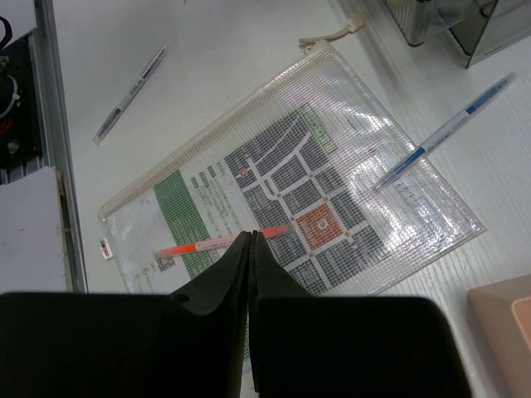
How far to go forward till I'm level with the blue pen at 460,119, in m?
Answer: 0.153 m.
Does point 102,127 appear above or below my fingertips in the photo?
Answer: Above.
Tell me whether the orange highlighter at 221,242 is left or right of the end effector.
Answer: Left.
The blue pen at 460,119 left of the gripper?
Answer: Nope.
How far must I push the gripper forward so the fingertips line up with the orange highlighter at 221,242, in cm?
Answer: 9.1 cm.
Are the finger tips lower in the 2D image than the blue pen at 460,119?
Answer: Yep.
